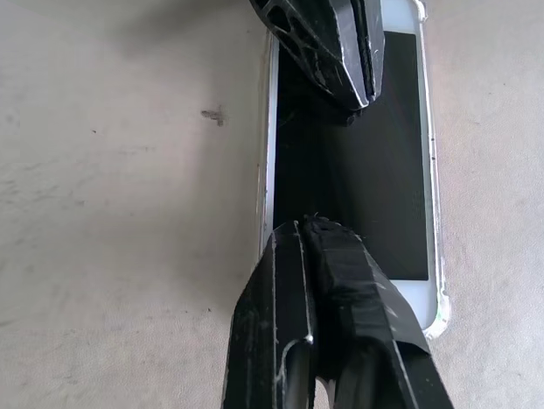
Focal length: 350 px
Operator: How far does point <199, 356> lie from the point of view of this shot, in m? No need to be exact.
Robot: The distance from the camera to point <199, 356> is 0.10 m.
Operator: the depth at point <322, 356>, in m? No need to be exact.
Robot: Measured from the camera, point <322, 356> is 0.06 m away.
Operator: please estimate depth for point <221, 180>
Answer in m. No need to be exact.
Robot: Point <221, 180> has a depth from the camera of 0.11 m.
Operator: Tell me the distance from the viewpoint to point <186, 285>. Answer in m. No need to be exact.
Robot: The scene depth at point <186, 285> is 0.10 m.
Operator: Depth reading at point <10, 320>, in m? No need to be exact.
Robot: The scene depth at point <10, 320> is 0.09 m.
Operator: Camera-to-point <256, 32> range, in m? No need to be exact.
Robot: In camera coordinates, point <256, 32> has a depth of 0.12 m.
